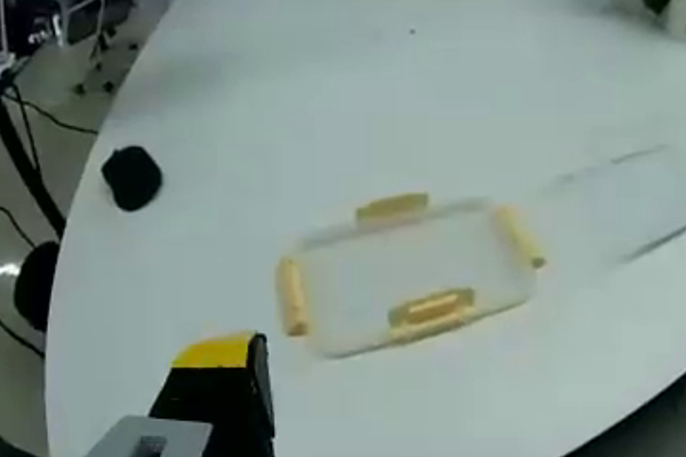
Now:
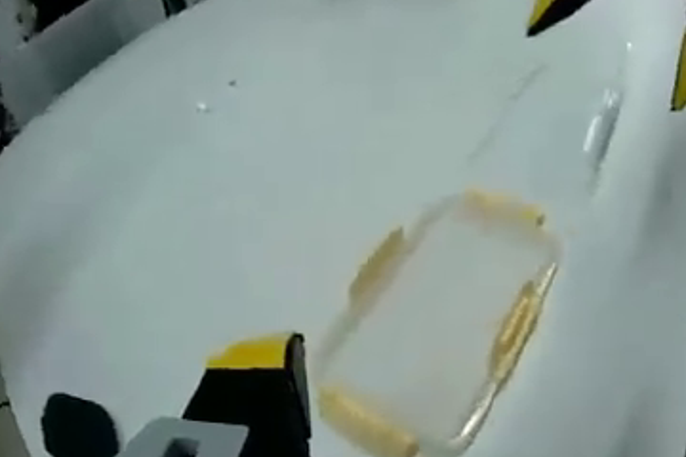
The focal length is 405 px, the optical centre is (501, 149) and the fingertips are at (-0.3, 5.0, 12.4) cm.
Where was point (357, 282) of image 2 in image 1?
[364, 210]
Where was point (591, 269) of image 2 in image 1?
[545, 325]
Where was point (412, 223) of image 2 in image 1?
[444, 200]
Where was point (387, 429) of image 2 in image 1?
[298, 306]
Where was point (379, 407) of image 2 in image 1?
[307, 293]
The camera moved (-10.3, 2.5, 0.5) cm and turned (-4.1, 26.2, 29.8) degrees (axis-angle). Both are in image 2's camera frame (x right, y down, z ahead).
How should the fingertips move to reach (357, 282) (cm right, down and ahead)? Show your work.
Same point in image 1: (364, 210)
Lens distortion: noticeable, but triangulation still works here
Corrected for the turn = (364, 210) rotated by (4.1, -26.2, -29.8) degrees = (177, 327)
Disparity in x = 177 - 357 = -180 px
Pixels from centre = 177 - 501 = -324 px
Depth = (focal length · move right - pixels from centre · move ahead) / disparity = (405 · (-10.3) - (-324) · 0.5) / (-180) = (-4171.5 - (-162)) / (-180) = -4009.5 / (-180) = 22.3 cm
Right of the camera ≈ -8.7 cm
Down from the camera ≈ 8.0 cm
Offset = (right, down, depth) - fingertips = (-8.7, 8.0, 22.3) - (-0.3, 5.0, 12.4) = (-8.4, 3.0, 9.9) cm
If I closed now, would that point be between the fingertips? no
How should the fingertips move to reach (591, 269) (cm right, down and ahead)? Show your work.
Same point in image 1: (545, 325)
Lens distortion: small
Corrected for the turn = (545, 325) rotated by (4.1, -26.2, -29.8) degrees = (440, 297)
Disparity in x = 440 - 591 = -151 px
Pixels from centre = 440 - 501 = -61 px
Depth = (focal length · move right - pixels from centre · move ahead) / disparity = (405 · (-10.3) - (-61) · 0.5) / (-151) = (-4171.5 - (-30.5)) / (-151) = -4141 / (-151) = 27.4 cm
Right of the camera ≈ 6.4 cm
Down from the camera ≈ 8.5 cm
Offset = (right, down, depth) - fingertips = (6.4, 8.5, 27.4) - (-0.3, 5.0, 12.4) = (6.7, 3.5, 15.0) cm
If I closed now, would that point be between the fingertips? no
